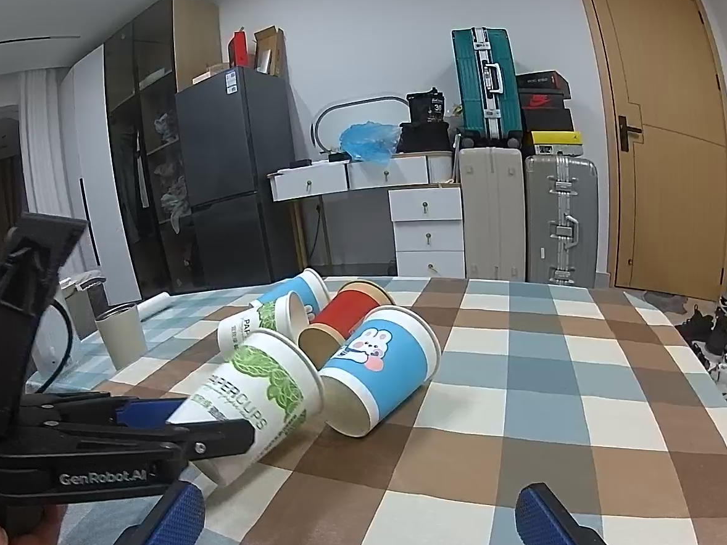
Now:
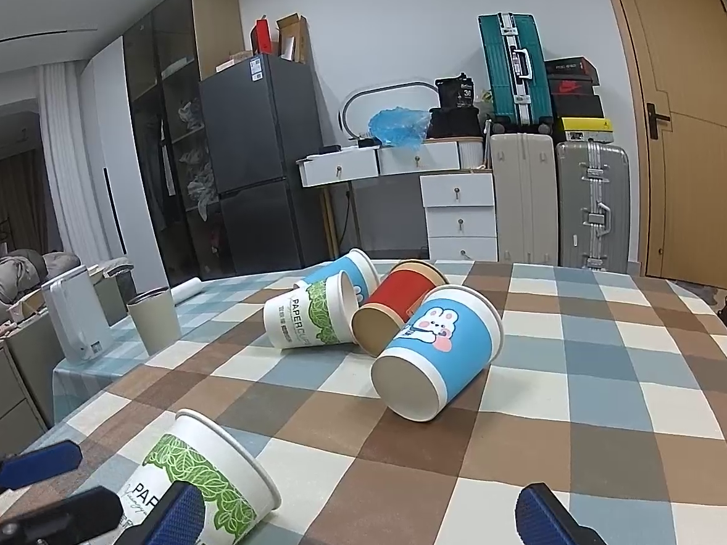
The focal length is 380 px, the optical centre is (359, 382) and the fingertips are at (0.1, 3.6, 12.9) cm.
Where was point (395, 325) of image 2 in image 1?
[337, 345]
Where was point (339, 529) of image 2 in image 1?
[272, 537]
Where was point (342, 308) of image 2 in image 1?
[290, 328]
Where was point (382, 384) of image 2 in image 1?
[321, 401]
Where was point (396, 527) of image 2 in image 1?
[323, 536]
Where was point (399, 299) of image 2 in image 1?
[343, 319]
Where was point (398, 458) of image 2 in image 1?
[332, 472]
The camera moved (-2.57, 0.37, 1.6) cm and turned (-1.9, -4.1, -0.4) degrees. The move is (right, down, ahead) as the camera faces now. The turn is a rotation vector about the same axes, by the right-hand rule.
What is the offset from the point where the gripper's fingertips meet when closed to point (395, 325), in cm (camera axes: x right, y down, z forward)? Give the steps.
In image 1: (337, 345)
Lens distortion: small
Without the rotation = (337, 345) rotated by (1.9, 4.1, 0.4) degrees = (364, 332)
Parallax in x = 364 − 395 = -31 px
Pixels from centre = 364 − 359 = 5 px
Depth = (focal length × move right − pixels from centre × move ahead) ÷ parallax = (380 × (-2.57) − 5 × 1.6) ÷ (-31) = (-976.6 − 8) ÷ (-31) = -984.6 ÷ (-31) = 31.8 cm
Right of the camera = (x − centre x) × depth ÷ focal length = (395 − 359) × 31.8 ÷ 380 = 3.0 cm
Down from the camera = (y − centre y) × depth ÷ focal length = (325 − 382) × 31.8 ÷ 380 = -4.8 cm
From the fingertips = (right, down, depth) − fingertips = (3.0, -4.8, 31.8) − (0.1, 3.6, 12.9) = (2.9, -8.4, 18.9) cm
Between the fingers? no
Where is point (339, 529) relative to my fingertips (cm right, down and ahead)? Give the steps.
In image 1: (272, 537)
Lens distortion: too large to triangulate
Depth by eye ≈ 19.5 cm
Right of the camera ≈ -1.1 cm
Down from the camera ≈ 8.0 cm
From the fingertips = (right, down, depth) − fingertips = (-1.1, 8.0, 19.5) − (0.1, 3.6, 12.9) = (-1.2, 4.4, 6.6) cm
Between the fingers? no
